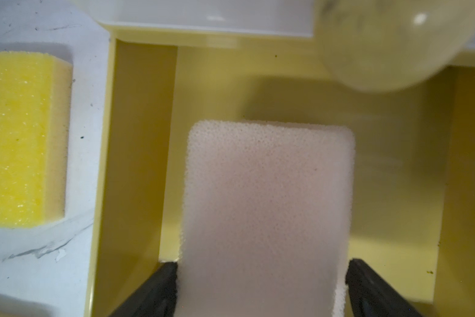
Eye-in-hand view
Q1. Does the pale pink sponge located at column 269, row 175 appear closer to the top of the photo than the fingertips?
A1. yes

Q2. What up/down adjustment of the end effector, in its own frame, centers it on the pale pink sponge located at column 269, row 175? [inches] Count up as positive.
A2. 1.6

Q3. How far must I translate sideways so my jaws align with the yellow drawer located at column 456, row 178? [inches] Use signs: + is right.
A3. 4.8

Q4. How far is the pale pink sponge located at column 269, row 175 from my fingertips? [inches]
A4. 1.7

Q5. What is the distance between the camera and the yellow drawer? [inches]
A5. 5.0

